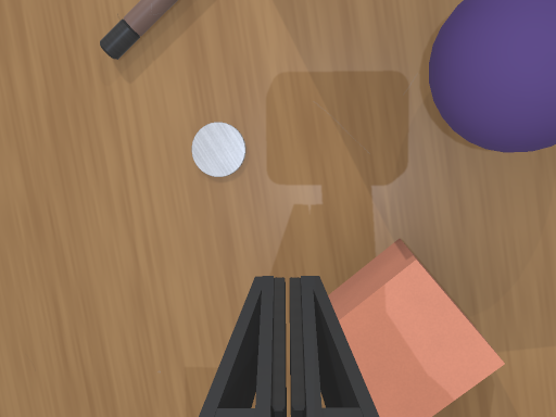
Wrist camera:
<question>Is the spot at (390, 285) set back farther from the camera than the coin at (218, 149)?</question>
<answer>no</answer>
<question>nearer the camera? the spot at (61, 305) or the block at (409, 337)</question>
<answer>the block at (409, 337)</answer>
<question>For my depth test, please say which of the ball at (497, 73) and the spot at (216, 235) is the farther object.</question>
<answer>the spot at (216, 235)</answer>
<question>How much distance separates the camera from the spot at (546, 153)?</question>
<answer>19.5 cm</answer>
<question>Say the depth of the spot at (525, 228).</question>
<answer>19.9 cm</answer>
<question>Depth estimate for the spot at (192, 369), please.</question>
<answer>22.1 cm</answer>
